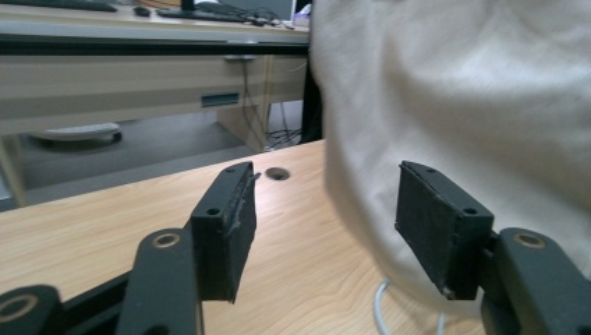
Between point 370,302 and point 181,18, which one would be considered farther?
point 181,18

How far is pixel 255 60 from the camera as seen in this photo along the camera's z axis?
1643 mm

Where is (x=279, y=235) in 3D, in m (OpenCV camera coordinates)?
(-0.024, 0.099, 0.446)

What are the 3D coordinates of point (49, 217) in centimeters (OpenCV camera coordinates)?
(-34.3, 6.9, 41.8)

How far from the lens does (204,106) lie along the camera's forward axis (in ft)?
5.25

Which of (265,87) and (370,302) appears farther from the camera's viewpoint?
(265,87)

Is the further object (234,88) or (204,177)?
(234,88)

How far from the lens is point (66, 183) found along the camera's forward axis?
4.656 ft

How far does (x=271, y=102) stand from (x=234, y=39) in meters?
0.43

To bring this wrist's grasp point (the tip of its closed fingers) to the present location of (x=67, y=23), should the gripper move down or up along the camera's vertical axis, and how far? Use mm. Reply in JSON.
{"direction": "up", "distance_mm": 505}

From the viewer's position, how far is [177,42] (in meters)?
1.21

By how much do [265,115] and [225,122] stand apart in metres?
0.50

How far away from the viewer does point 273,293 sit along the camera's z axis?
1.176 feet

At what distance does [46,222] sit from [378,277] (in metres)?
0.45

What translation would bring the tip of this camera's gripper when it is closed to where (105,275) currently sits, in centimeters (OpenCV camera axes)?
(-23.1, 11.8, 23.5)

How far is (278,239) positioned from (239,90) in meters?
1.39

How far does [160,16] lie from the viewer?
142.8 centimetres

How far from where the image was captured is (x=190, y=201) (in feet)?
1.60

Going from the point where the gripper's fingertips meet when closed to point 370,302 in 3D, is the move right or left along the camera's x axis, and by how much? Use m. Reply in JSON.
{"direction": "right", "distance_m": 0.080}

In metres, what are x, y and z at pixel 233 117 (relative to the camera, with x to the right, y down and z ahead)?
(-0.425, -0.340, 2.068)

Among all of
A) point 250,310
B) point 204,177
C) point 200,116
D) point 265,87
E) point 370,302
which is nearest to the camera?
point 250,310

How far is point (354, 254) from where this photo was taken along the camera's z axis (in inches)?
17.01

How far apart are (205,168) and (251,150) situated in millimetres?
1394

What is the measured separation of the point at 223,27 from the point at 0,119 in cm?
94.3

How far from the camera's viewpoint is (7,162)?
3.738ft

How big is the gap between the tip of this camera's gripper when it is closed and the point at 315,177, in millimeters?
490

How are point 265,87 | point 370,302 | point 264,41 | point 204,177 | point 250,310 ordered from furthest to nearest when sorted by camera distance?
point 265,87 > point 264,41 > point 204,177 > point 370,302 > point 250,310
